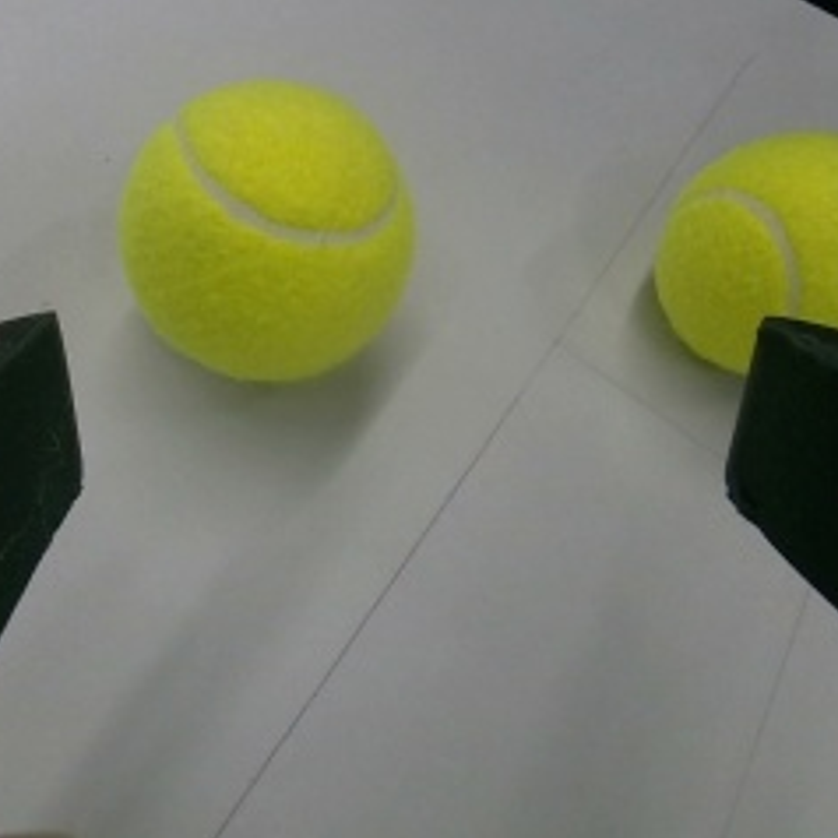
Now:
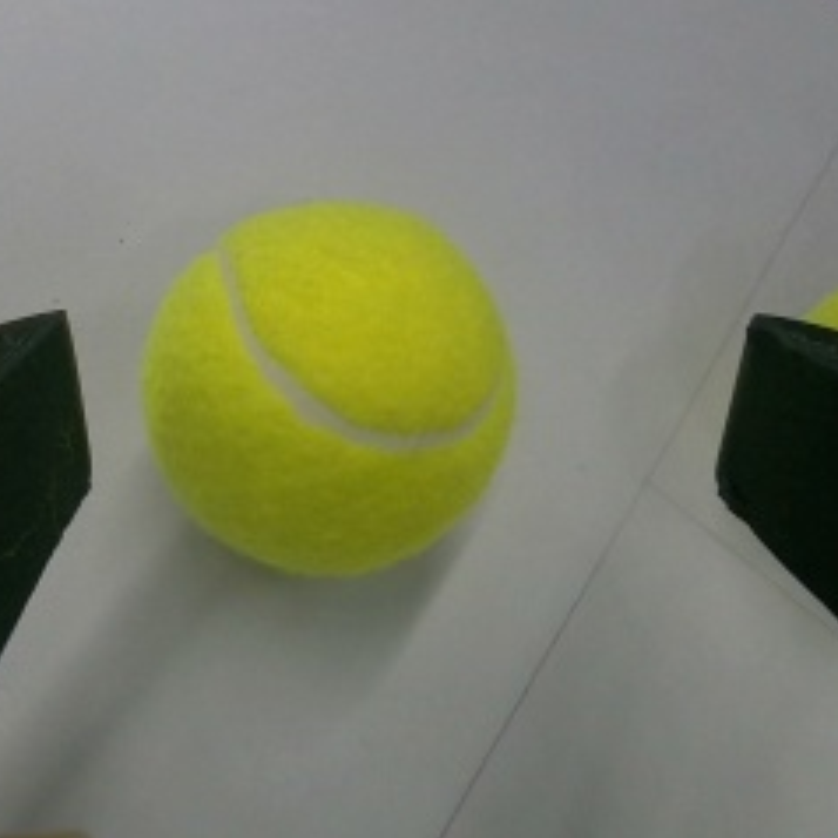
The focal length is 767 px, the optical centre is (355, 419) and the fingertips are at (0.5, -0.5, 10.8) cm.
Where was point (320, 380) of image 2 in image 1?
[245, 188]
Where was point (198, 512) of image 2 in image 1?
[162, 317]
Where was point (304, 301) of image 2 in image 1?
[233, 135]
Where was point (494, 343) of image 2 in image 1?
[387, 174]
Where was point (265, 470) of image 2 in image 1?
[208, 263]
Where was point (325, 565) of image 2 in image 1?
[265, 359]
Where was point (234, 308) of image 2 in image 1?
[182, 147]
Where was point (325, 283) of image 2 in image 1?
[249, 122]
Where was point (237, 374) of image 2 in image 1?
[184, 192]
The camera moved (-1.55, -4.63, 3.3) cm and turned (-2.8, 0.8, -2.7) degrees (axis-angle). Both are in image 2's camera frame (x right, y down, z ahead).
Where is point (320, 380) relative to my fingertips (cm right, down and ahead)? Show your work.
In image 1: (245, 188)
Lens distortion: small
Corrected for the turn = (245, 188) rotated by (2.8, -0.8, 2.7) degrees = (244, 141)
Parallax in y = 141 - 380 = -239 px
Pixels from centre = 141 - 419 = -278 px
Depth = (focal length * move down - pixels from centre * move ahead) / parallax = (767 * (-4.63) - (-278) * 3.3) / (-239) = (-3551.21 - (-917.4)) / (-239) = -2633.81 / (-239) = 11.0 cm
Right of the camera = (x - centre x) * depth / focal length = (320 - 355) * 11.0 / 767 = -0.5 cm
Down from the camera = (y - centre y) * depth / focal length = (380 - 419) * 11.0 / 767 = -0.6 cm
From the fingertips = (right, down, depth) - fingertips = (-0.5, -0.6, 11.0) - (0.5, -0.5, 10.8) = (-1.0, -0.1, 0.2) cm
If I closed now, would that point be between the fingertips? yes
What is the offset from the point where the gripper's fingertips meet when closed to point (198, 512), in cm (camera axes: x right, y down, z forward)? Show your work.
In image 1: (162, 317)
Lens distortion: small
Corrected for the turn = (162, 317) rotated by (2.8, -0.8, 2.7) degrees = (155, 269)
Parallax in y = 269 - 512 = -243 px
Pixels from centre = 269 - 419 = -150 px
Depth = (focal length * move down - pixels from centre * move ahead) / parallax = (767 * (-4.63) - (-150) * 3.3) / (-243) = (-3551.21 - (-495)) / (-243) = -3056.21 / (-243) = 12.6 cm
Right of the camera = (x - centre x) * depth / focal length = (198 - 355) * 12.6 / 767 = -2.6 cm
Down from the camera = (y - centre y) * depth / focal length = (512 - 419) * 12.6 / 767 = 1.5 cm
From the fingertips = (right, down, depth) - fingertips = (-2.6, 1.5, 12.6) - (0.5, -0.5, 10.8) = (-3.1, 2.0, 1.8) cm
If I closed now, would that point be between the fingertips? no
